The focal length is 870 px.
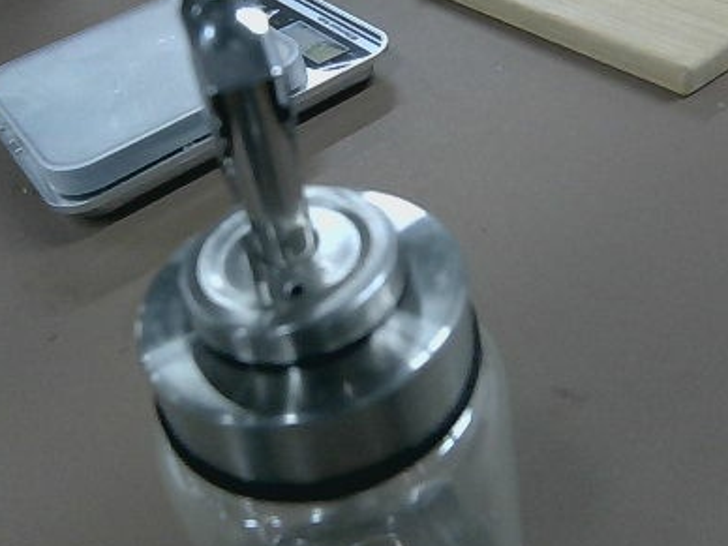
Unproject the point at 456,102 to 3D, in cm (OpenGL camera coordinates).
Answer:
(4.9, 9.1, -45.6)

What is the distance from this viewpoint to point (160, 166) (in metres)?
0.424

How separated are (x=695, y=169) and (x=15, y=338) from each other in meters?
0.309

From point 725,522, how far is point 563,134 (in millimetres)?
210

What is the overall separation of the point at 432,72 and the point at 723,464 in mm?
277

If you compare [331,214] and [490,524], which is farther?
[490,524]

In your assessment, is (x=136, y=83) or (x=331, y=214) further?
(x=136, y=83)

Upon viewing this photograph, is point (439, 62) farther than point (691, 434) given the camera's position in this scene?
Yes

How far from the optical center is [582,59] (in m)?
0.464

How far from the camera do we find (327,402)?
0.119m

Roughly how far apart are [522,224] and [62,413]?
205 millimetres

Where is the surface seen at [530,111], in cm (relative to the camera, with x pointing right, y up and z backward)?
(8.5, 8.3, -43.8)

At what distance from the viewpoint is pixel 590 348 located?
32.3cm

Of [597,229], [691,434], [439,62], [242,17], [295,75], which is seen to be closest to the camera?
[242,17]

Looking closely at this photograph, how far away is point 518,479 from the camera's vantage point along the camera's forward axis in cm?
29.0

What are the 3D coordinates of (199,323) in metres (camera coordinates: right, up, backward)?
(-0.023, -0.007, -0.124)

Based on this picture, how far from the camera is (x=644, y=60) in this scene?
16.99 inches

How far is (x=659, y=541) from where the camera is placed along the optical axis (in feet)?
0.875

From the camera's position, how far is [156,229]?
1.384 feet

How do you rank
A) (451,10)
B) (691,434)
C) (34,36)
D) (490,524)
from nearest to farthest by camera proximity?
(490,524)
(691,434)
(451,10)
(34,36)

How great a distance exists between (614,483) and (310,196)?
0.190m

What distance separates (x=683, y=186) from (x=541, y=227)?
0.216ft

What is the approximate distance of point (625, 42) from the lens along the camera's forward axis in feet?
1.442
